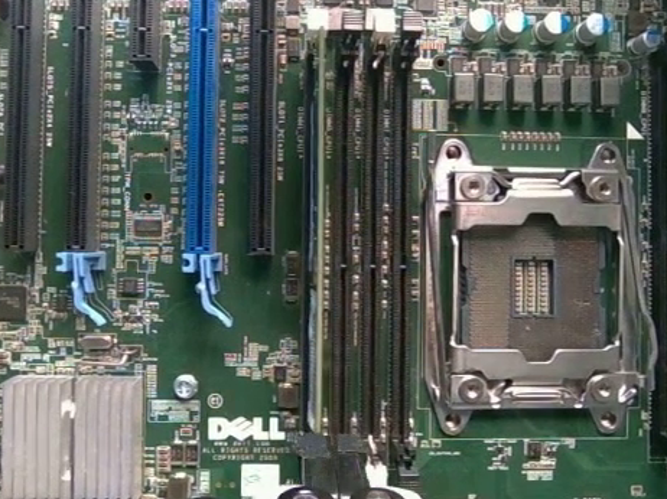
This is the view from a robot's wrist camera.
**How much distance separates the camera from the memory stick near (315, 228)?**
About 7.7 in

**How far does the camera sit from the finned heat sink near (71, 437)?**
About 7.4 in

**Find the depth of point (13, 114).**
About 7.3 in

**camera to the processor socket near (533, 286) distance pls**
About 8.1 in

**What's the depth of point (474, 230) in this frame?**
About 8.0 in

